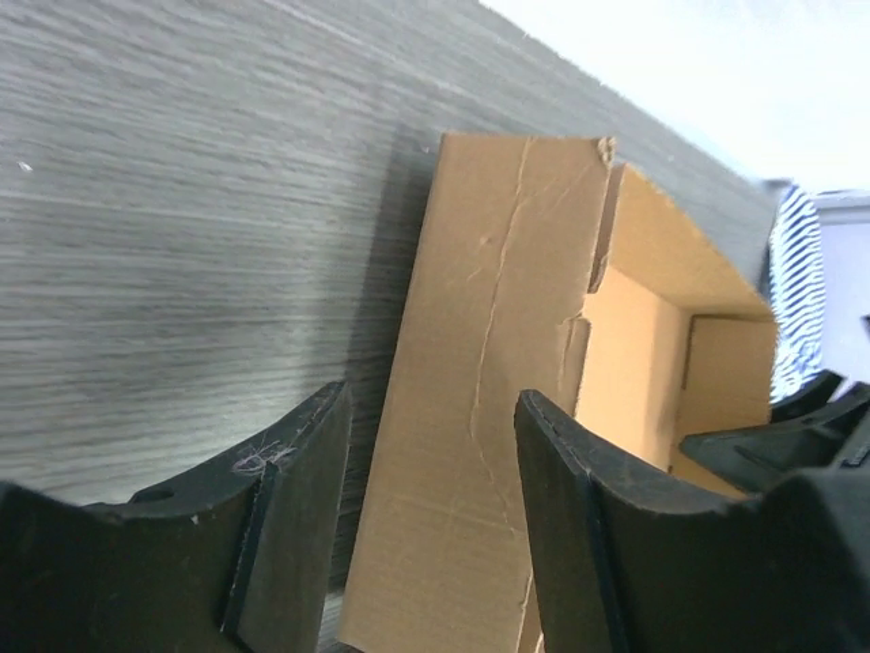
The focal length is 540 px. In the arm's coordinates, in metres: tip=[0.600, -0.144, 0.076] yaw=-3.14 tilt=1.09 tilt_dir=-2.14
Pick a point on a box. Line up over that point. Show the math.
Box: pixel (563, 282)
Spot straight below the gripper: (318, 371)
Gap right in the image: about 0.047 m
Gap up in the image: about 0.032 m
Image right, in the arm's axes = (cos(yaw), sin(yaw)) = (cos(-3.14), sin(-3.14)) = (-1.000, -0.002)
Image up, in the arm's axes = (-sin(yaw), cos(yaw)) = (0.002, -1.000)
Move = gap right * image right + gap up * image up = 0.047 * (-1.000, -0.002) + 0.032 * (0.002, -1.000) = (-0.047, -0.032) m
Goal = tip + move = (0.600, -0.144) + (-0.047, -0.032) = (0.553, -0.176) m
Length of the move = sqrt((-0.047)^2 + (-0.032)^2) = 0.057 m
Already lined up (within 0.02 m)? 0.057 >= 0.02, so no
